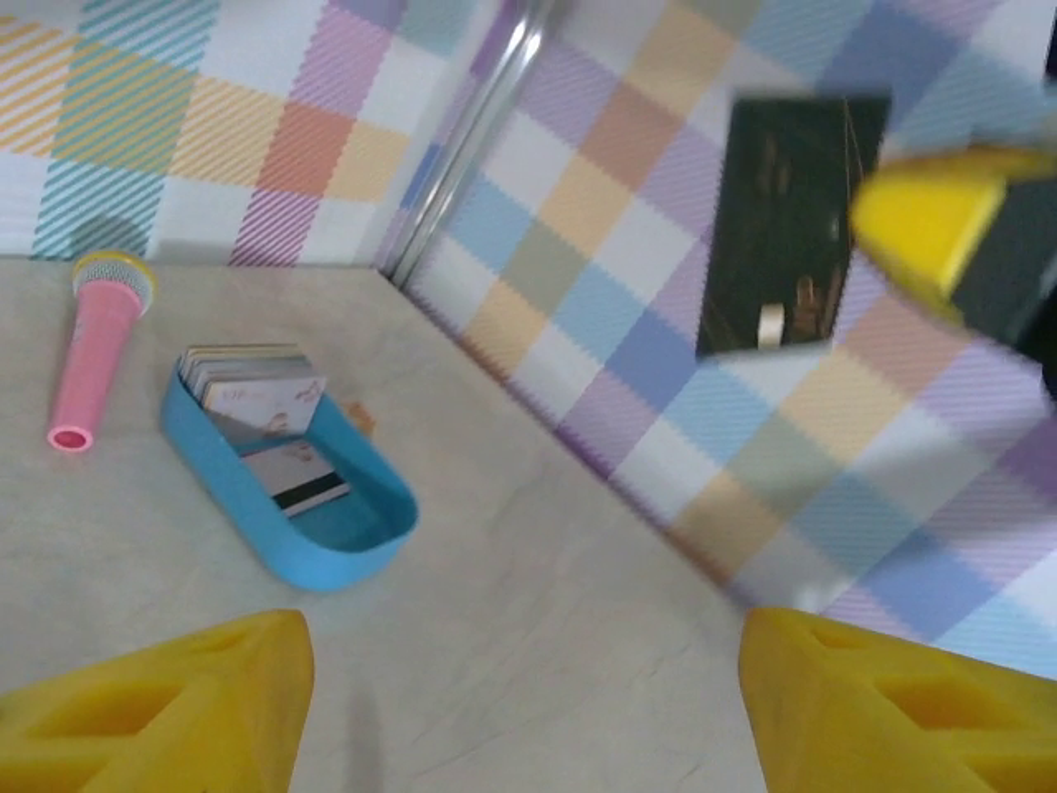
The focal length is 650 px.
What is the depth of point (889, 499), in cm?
64.1
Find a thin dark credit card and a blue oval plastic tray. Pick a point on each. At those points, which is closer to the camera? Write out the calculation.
Thin dark credit card: pixel (790, 222), depth ≈ 20.3 cm
Blue oval plastic tray: pixel (314, 570), depth ≈ 37.2 cm
Compare the depths: 20.3 < 37.2
Answer: thin dark credit card
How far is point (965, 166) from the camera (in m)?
0.212
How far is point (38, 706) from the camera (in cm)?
6.5
